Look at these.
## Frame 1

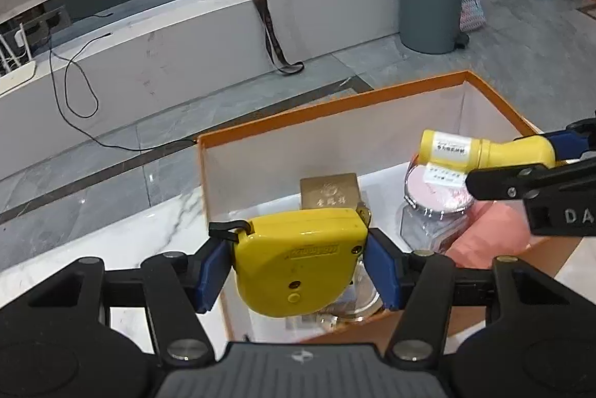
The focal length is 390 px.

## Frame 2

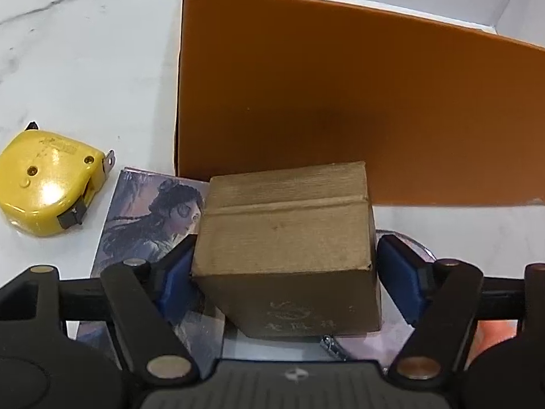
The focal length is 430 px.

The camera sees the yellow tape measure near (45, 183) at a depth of 17.1 cm.
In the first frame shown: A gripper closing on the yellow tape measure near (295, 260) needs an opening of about 4.8 cm.
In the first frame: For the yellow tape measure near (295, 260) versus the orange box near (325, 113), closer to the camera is the yellow tape measure.
